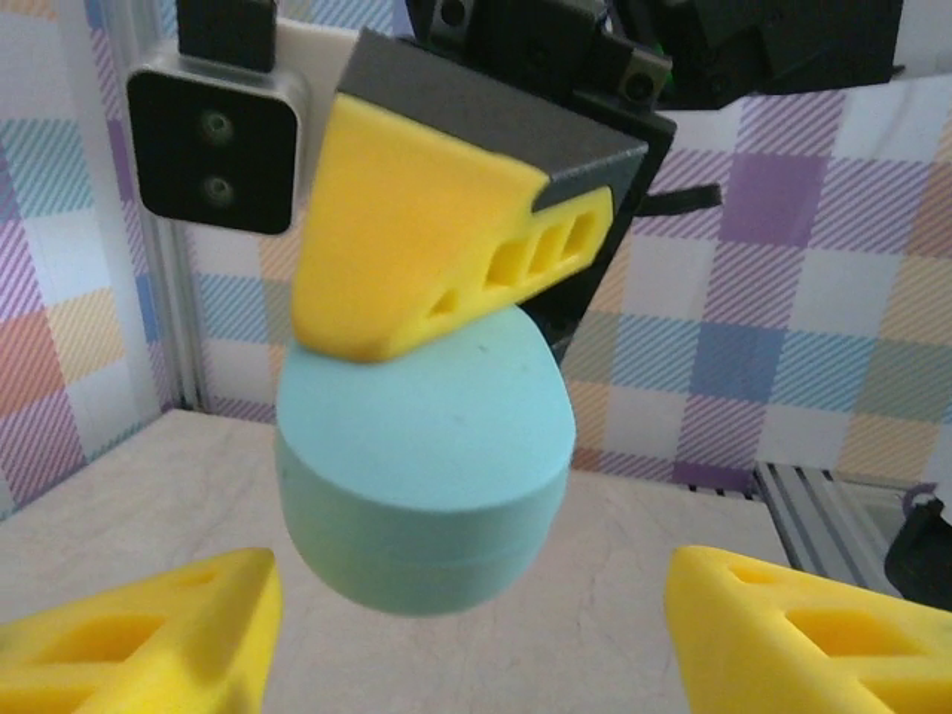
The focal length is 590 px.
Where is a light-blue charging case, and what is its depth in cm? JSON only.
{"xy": [424, 461], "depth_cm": 6.7}
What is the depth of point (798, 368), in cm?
63.3
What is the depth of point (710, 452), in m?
0.687
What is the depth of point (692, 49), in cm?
18.2
